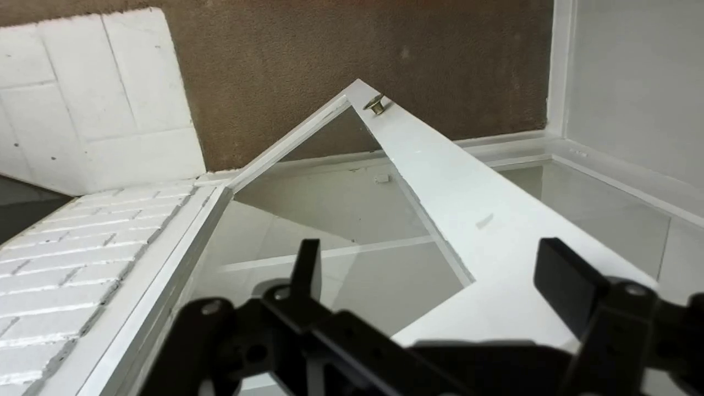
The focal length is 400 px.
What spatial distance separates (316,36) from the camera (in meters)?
1.101

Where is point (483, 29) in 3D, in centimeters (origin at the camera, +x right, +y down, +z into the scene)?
(36.2, -48.0, 113.4)

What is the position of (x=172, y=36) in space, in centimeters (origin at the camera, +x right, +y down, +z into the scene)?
(-48.2, -43.7, 107.1)

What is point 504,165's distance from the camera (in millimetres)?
1103

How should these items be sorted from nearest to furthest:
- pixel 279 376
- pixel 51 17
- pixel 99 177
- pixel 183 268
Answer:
pixel 279 376 < pixel 183 268 < pixel 51 17 < pixel 99 177

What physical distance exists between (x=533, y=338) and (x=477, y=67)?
1150mm

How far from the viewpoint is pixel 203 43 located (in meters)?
1.083

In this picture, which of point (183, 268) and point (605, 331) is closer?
point (605, 331)

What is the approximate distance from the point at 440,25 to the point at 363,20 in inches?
8.46

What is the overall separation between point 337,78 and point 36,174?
2.989ft

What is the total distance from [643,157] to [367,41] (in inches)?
28.86

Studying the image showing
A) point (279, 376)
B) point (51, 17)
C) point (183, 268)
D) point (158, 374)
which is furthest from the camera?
point (51, 17)

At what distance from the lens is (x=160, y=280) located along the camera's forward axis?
0.675 m

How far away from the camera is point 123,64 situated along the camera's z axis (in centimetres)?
108.4

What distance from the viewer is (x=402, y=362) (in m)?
0.080

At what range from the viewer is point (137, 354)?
21.22 inches

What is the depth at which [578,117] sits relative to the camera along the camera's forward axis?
1119mm

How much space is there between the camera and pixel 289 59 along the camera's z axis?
111.7 cm

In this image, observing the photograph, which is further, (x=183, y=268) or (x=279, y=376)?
(x=183, y=268)

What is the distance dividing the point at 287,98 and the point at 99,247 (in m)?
0.609

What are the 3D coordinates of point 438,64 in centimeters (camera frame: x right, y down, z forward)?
(24.1, -39.1, 116.1)

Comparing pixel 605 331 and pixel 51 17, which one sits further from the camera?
pixel 51 17

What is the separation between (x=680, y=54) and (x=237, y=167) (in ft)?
3.559
